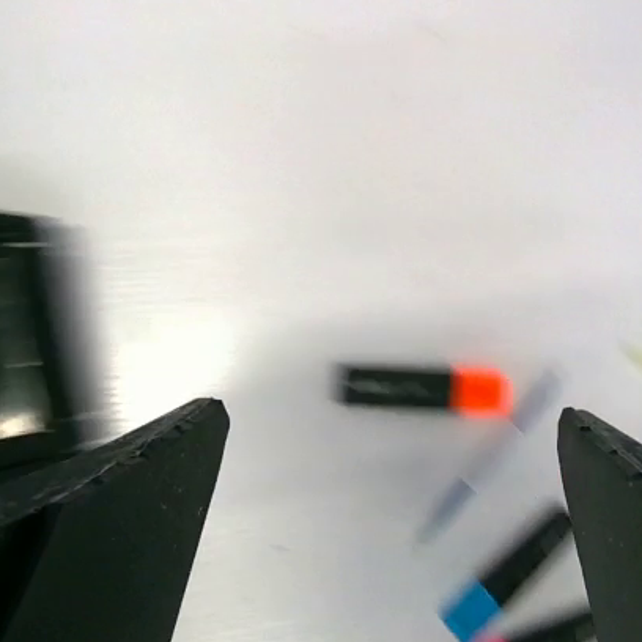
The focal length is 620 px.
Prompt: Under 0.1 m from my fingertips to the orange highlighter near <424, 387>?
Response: No.

